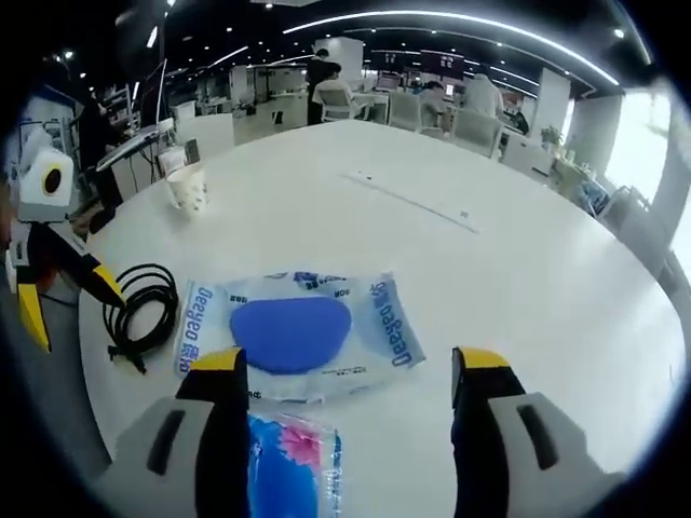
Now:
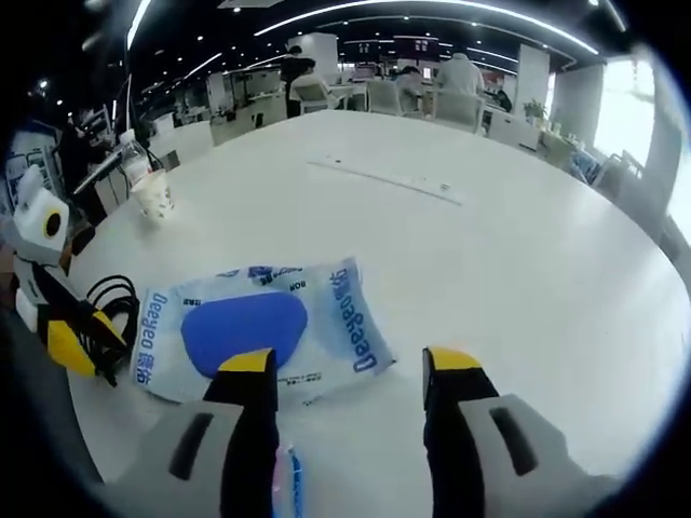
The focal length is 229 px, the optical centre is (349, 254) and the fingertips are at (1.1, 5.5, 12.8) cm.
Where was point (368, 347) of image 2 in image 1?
[405, 347]
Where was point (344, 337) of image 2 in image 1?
[384, 338]
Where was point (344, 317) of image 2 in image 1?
[384, 322]
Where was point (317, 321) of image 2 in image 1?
[360, 324]
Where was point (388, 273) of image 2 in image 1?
[415, 288]
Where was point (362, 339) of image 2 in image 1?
[399, 340]
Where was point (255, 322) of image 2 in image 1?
[305, 321]
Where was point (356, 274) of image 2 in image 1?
[394, 288]
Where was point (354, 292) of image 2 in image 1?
[393, 303]
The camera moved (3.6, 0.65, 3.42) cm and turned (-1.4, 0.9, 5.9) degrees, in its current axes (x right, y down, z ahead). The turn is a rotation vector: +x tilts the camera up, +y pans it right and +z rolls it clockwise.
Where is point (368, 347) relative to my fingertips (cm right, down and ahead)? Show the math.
Match in image 1: (405, 347)
Lens distortion: too large to triangulate
Estimated depth ≈ 13.2 cm
Right of the camera ≈ 1.2 cm
Down from the camera ≈ 5.8 cm
Offset = (right, down, depth) - fingertips = (1.2, 5.8, 13.2) - (1.1, 5.5, 12.8) = (0.1, 0.3, 0.4) cm
Is that point where the fingertips would close? yes
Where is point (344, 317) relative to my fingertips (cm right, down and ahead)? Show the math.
Match in image 1: (384, 322)
Lens distortion: small
Without the rotation = (384, 322) rotated by (1.4, -0.9, -5.9) degrees = (387, 312)
Parallax in x = 387 - 344 = 43 px
Pixels from centre = 387 - 349 = 38 px
Depth = (focal length * move right - pixels from centre * move ahead) / parallax = (229 * 3.6 - 38 * 3.42) / 43 = (824.4 - 129.96) / 43 = 694.44 / 43 = 16.1 cm
Right of the camera ≈ -0.3 cm
Down from the camera ≈ 4.6 cm
Offset = (right, down, depth) - fingertips = (-0.3, 4.6, 16.1) - (1.1, 5.5, 12.8) = (-1.4, -0.9, 3.3) cm
Is that point where the fingertips would close? no
